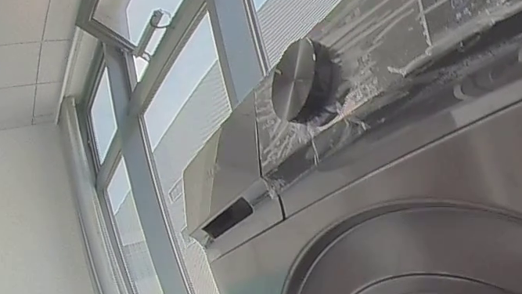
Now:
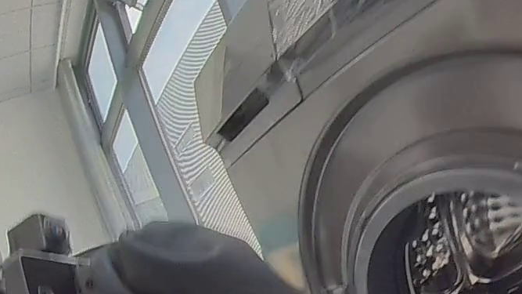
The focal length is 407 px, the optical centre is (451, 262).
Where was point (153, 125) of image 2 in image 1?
[147, 173]
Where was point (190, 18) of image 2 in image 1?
[192, 75]
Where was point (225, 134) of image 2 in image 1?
[210, 231]
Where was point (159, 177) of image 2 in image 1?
[147, 223]
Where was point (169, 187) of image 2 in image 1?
[156, 233]
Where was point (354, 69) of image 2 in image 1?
[333, 200]
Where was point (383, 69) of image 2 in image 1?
[361, 206]
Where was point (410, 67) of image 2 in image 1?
[387, 209]
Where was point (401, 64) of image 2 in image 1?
[378, 205]
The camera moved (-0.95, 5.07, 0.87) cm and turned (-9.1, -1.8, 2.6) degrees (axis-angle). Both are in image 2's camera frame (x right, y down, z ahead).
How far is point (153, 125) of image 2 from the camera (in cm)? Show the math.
In image 1: (147, 173)
Lens distortion: too large to triangulate
Depth by eye ≈ 208.3 cm
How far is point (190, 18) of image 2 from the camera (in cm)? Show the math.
In image 1: (192, 75)
Lens distortion: too large to triangulate
Depth by eye ≈ 152.3 cm
